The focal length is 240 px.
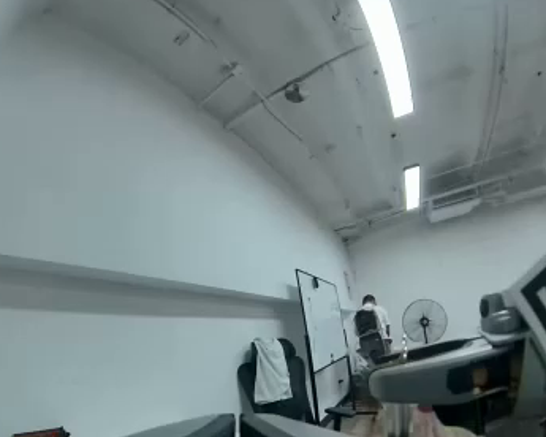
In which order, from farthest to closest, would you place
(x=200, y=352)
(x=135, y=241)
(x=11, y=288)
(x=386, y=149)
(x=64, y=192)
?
(x=386, y=149)
(x=200, y=352)
(x=135, y=241)
(x=64, y=192)
(x=11, y=288)

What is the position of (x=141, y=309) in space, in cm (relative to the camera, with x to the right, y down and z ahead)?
(-64.3, 42.2, 99.2)

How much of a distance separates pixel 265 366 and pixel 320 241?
2443 millimetres

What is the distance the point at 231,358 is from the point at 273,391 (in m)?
0.35

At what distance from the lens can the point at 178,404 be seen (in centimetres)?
88.0

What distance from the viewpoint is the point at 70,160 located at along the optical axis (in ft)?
2.77

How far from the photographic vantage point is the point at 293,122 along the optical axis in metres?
2.58

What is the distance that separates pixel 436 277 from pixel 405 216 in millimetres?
1374

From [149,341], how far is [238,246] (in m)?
0.89

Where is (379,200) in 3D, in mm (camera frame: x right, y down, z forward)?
(1843, -369, 4235)

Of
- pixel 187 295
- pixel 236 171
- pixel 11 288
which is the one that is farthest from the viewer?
pixel 236 171

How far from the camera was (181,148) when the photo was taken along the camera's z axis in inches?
62.26

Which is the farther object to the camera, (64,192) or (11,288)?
(64,192)

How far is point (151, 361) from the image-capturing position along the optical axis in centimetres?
88.9

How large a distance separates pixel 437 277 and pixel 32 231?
5554 millimetres

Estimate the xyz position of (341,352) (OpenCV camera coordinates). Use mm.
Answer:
(867, 1530, 2524)

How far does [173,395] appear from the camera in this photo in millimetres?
888

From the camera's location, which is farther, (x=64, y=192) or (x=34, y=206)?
(x=64, y=192)

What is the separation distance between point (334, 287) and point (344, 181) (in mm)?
1546

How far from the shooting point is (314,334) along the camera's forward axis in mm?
1975

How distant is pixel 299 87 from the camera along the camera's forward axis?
2.12 meters

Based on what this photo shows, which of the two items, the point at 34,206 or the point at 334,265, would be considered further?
the point at 334,265

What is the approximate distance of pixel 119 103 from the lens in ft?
4.08
